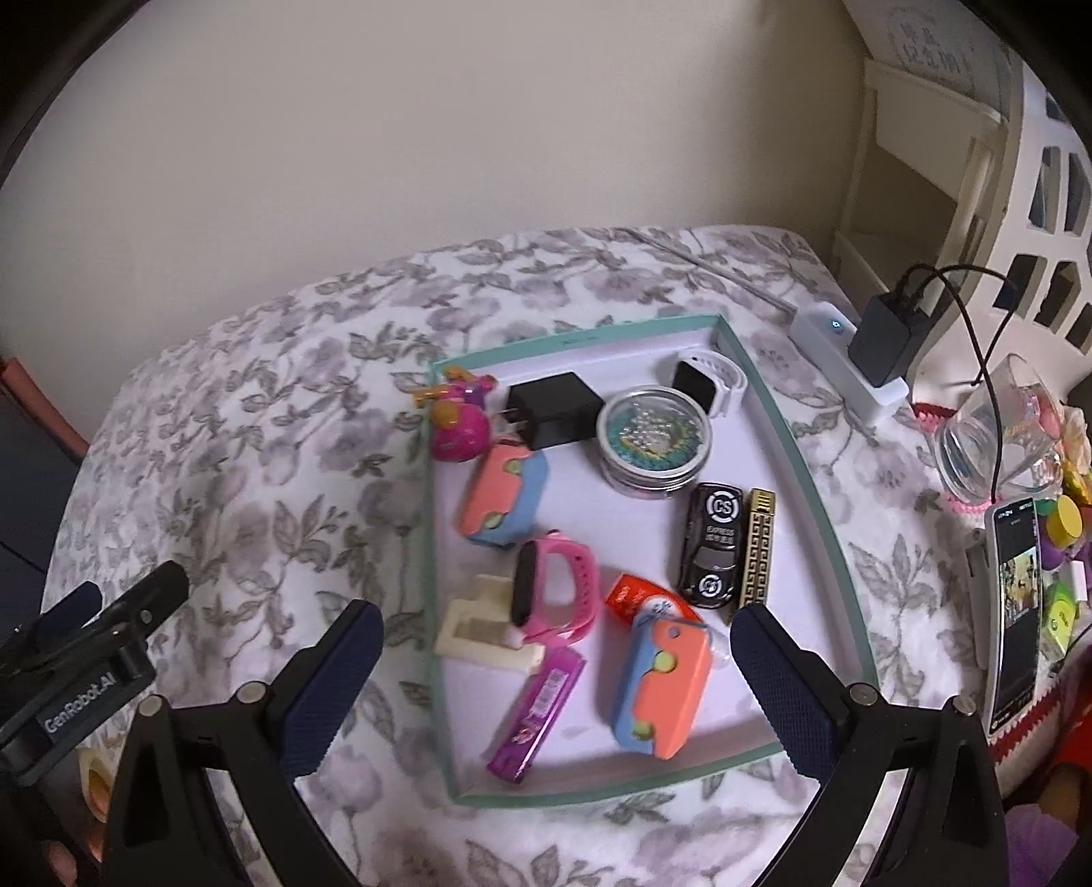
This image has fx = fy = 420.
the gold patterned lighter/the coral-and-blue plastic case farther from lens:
the coral-and-blue plastic case
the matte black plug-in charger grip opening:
2.4 inches
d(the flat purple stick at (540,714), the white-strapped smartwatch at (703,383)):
8.8 inches
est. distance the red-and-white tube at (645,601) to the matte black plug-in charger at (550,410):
4.8 inches
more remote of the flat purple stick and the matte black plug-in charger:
the matte black plug-in charger
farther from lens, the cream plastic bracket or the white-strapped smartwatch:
the white-strapped smartwatch
